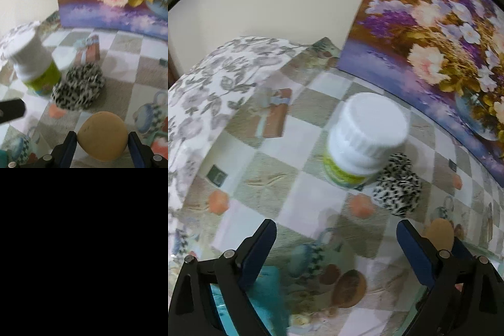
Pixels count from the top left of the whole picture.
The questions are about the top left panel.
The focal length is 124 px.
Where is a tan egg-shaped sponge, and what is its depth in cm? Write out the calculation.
Location: (103, 138)
Edges: (84, 122), (124, 149)
Size in pixels = √((124 - 84)² + (149 - 122)²) = 48 px
Physical size ≈ 4.7 cm
Depth = focal length · physical size / size in pixels = 124 · 4.7 / 48 = 12.1 cm
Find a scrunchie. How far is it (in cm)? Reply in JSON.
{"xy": [78, 87], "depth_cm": 14.6}
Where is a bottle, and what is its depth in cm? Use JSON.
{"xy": [36, 65], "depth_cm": 13.3}
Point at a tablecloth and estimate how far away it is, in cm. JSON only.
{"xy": [149, 88], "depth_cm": 18.2}
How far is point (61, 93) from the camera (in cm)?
13.8
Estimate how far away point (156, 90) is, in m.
0.179
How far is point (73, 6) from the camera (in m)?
0.244
